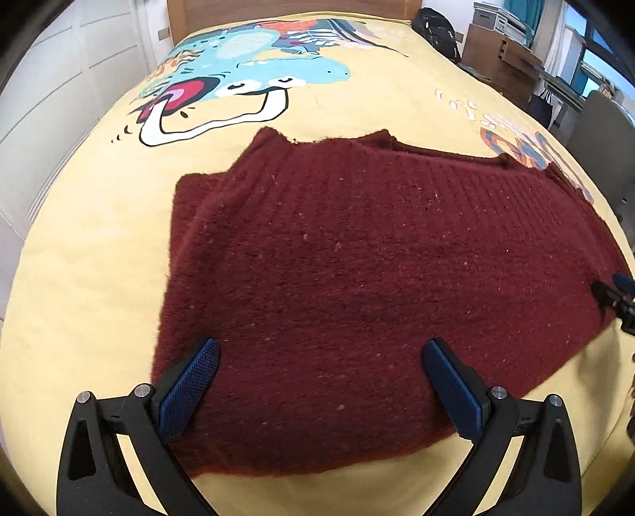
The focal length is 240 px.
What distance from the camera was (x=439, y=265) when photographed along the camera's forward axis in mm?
138

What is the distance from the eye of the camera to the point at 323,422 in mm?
96

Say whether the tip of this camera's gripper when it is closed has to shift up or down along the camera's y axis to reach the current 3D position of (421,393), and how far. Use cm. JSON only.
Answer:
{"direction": "down", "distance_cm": 2.7}

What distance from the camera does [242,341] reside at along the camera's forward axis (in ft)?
0.378

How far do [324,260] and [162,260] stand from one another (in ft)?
0.434

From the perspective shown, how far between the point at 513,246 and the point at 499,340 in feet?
0.269

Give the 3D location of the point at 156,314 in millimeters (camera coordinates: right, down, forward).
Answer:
(-118, 33, 147)

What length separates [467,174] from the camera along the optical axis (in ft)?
0.607

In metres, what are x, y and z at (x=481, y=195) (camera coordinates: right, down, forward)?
(0.139, -0.063, 0.173)

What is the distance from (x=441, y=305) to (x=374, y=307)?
0.132 feet

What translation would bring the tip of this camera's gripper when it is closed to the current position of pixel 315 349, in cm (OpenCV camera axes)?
(-0.2, 0.5, -1.6)

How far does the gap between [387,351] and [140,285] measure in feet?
0.600

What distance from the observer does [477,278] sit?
13.5cm

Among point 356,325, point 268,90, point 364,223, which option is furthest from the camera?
point 268,90

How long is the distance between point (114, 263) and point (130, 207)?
0.068m

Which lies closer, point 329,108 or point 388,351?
point 388,351

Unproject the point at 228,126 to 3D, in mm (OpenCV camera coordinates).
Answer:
(-117, -181, 258)

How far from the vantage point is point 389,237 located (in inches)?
5.71

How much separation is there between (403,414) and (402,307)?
0.057 m

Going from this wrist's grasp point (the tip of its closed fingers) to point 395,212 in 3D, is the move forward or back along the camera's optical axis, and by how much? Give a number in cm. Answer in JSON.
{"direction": "forward", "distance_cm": 2.4}

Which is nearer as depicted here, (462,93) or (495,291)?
(495,291)

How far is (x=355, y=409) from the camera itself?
0.326 feet

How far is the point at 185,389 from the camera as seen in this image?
0.074 meters

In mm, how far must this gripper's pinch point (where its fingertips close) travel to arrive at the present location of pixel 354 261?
43

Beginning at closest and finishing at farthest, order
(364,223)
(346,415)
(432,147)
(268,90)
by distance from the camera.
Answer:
(346,415) → (364,223) → (432,147) → (268,90)

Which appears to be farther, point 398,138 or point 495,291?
point 398,138

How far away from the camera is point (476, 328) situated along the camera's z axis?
4.77 inches
